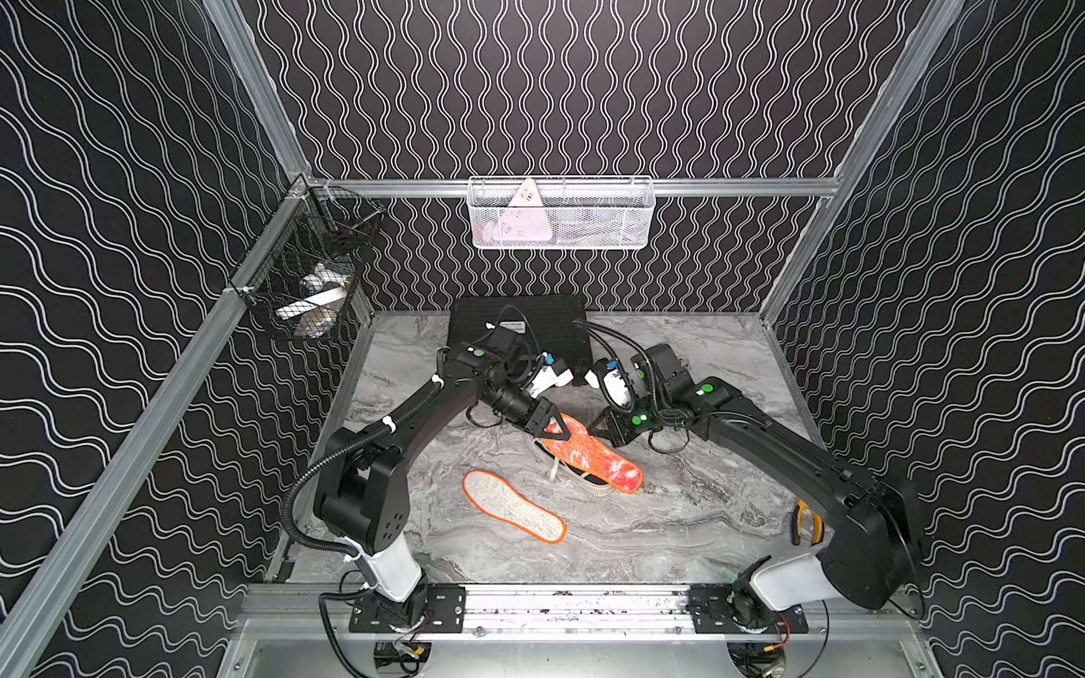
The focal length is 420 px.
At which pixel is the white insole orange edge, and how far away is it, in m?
(492, 493), 0.891 m
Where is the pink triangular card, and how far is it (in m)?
(535, 225), 0.889 m
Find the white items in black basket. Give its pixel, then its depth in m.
(322, 292), 0.764 m
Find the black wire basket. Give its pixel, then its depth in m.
(300, 282), 0.854 m
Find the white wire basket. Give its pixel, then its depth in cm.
(523, 212), 94.1 cm
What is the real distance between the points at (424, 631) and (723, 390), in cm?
64.7
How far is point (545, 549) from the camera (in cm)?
83.2
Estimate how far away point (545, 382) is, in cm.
76.1
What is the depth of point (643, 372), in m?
0.658
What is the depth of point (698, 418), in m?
0.577
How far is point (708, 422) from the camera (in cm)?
56.8
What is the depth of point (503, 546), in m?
0.831
